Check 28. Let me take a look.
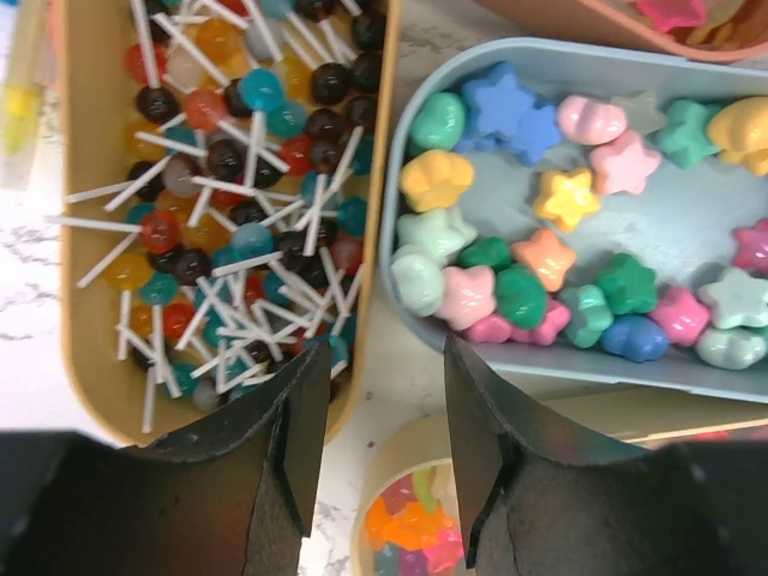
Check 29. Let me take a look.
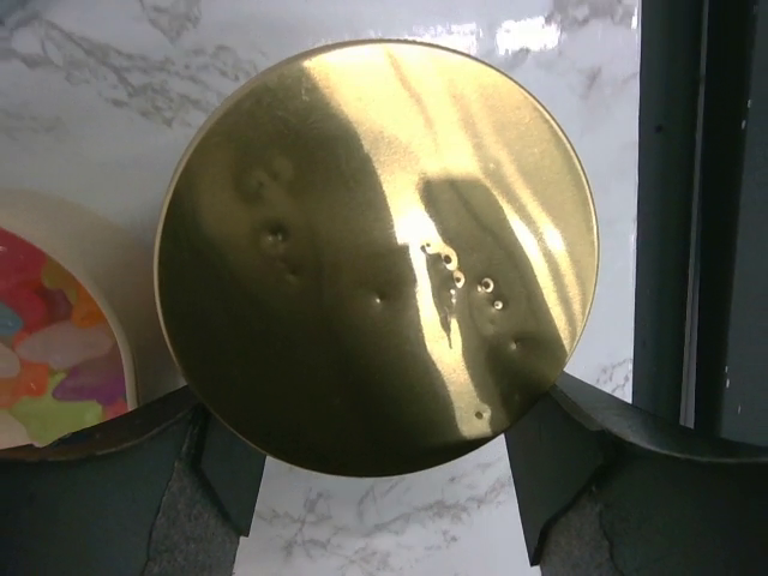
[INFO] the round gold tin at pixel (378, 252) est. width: 81 millimetres.
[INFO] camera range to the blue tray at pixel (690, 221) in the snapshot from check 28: 181 millimetres.
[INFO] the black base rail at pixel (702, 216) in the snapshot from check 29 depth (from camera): 176 millimetres.
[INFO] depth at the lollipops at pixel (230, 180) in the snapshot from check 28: 163 millimetres.
